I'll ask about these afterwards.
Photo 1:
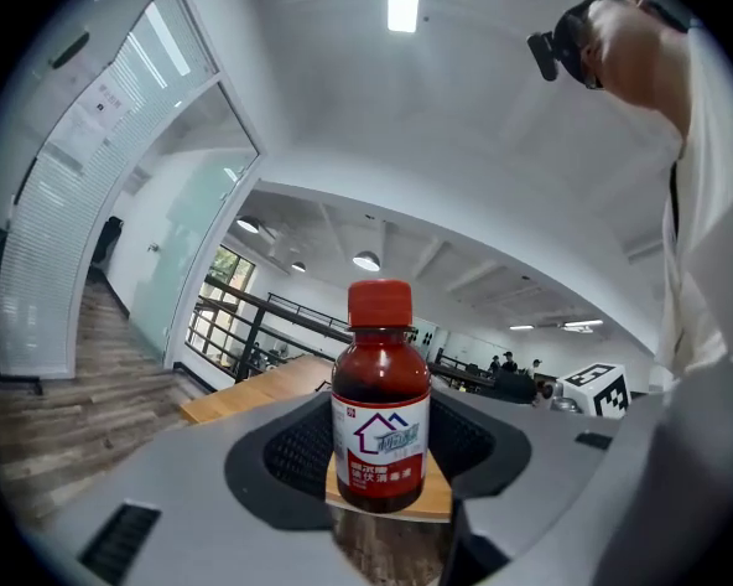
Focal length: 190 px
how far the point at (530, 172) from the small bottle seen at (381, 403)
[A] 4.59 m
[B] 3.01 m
B

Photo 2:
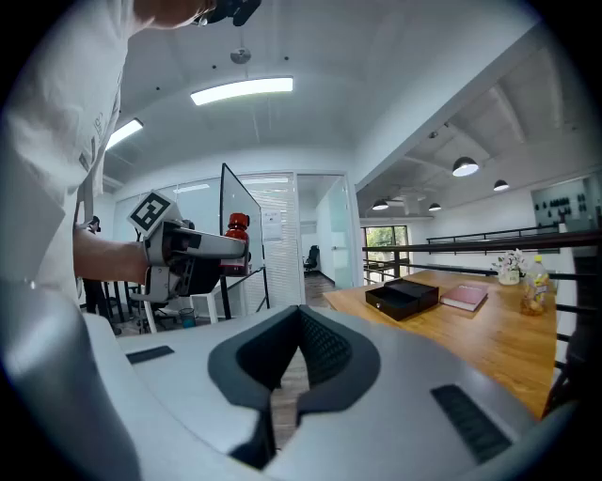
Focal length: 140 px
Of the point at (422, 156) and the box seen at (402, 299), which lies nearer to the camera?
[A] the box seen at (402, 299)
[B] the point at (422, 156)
A

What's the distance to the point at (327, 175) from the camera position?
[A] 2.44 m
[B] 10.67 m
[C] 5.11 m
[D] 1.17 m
A

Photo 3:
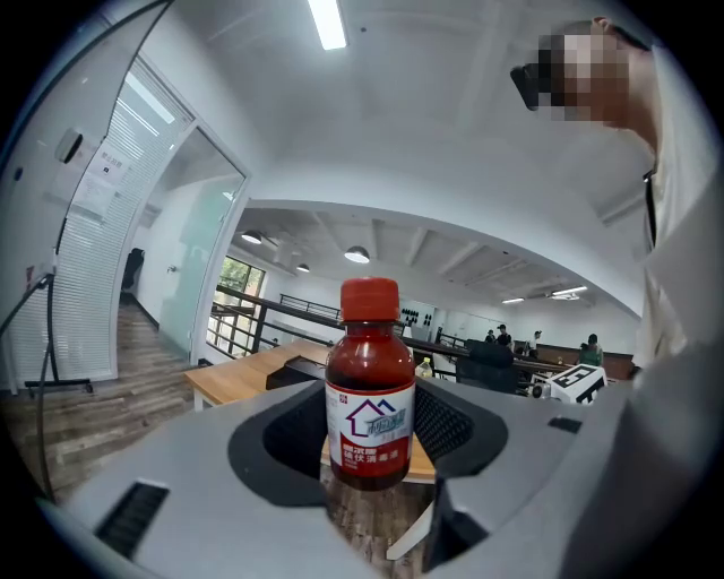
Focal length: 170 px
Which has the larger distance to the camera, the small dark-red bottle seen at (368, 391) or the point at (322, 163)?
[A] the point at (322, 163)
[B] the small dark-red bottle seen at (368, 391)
A

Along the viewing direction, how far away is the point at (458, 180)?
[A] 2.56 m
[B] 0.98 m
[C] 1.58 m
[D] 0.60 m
C

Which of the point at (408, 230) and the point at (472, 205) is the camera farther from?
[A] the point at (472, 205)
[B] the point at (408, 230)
B

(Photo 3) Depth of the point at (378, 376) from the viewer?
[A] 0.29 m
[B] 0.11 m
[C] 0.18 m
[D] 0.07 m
D

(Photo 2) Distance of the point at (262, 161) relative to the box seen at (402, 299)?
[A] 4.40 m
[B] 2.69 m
B

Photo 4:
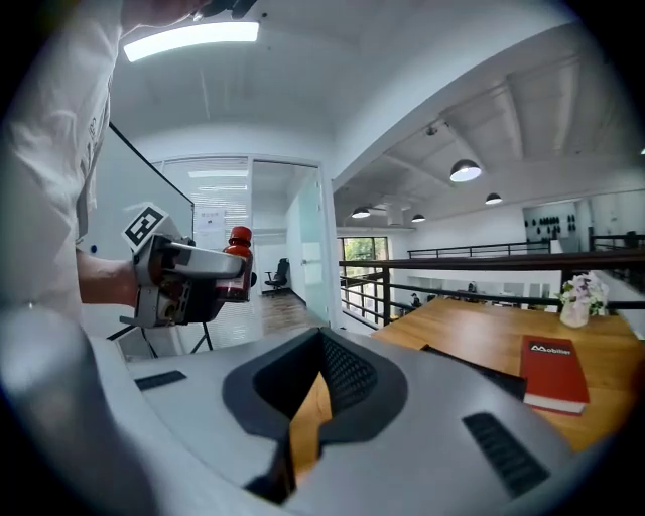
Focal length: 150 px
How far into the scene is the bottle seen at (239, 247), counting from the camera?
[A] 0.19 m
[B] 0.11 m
A

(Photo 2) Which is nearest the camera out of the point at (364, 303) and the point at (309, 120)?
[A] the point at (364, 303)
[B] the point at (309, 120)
A

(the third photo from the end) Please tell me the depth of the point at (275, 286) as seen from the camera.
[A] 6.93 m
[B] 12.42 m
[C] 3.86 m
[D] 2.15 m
D

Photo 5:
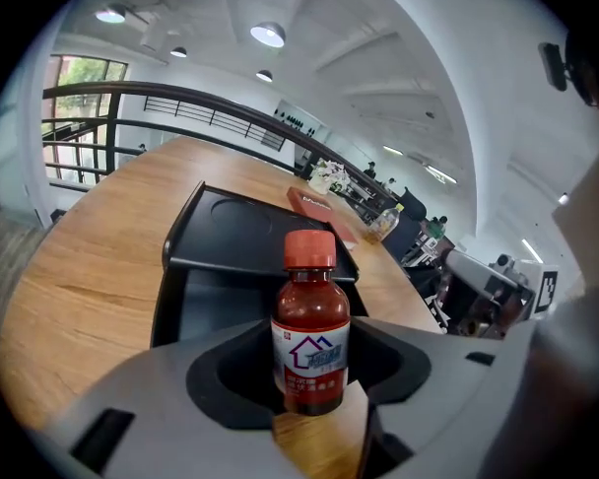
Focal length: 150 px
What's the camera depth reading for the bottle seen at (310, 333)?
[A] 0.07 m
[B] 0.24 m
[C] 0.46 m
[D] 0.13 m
A

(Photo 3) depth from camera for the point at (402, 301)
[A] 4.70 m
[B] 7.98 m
B

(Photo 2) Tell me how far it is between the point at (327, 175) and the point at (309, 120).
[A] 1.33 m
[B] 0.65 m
A

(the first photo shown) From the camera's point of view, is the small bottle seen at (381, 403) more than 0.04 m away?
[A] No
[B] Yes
B

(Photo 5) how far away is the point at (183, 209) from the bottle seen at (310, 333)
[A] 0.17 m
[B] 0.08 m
A

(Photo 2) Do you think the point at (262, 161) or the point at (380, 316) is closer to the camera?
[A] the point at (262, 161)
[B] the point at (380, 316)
B

